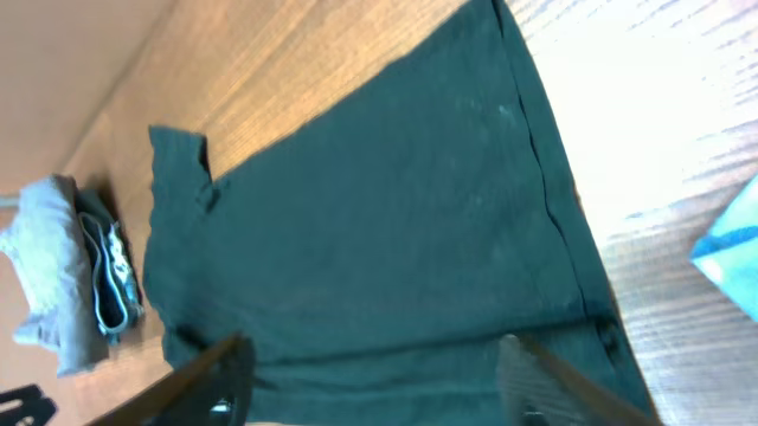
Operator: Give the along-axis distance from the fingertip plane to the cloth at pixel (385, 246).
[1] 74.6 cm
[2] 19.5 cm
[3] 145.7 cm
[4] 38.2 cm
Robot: [2] 19.5 cm
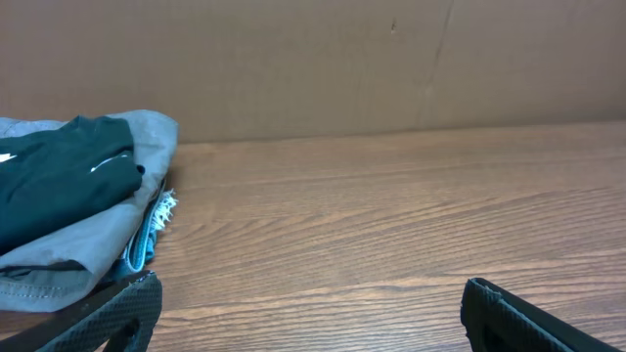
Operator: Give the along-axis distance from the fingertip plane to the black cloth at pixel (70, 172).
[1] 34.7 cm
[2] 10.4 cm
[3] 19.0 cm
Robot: [3] 19.0 cm
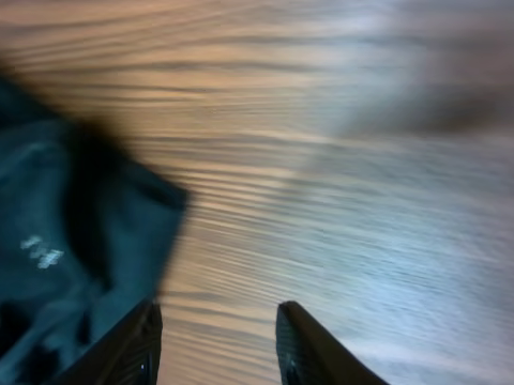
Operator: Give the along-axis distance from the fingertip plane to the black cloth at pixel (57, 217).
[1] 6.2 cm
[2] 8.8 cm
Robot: [2] 8.8 cm
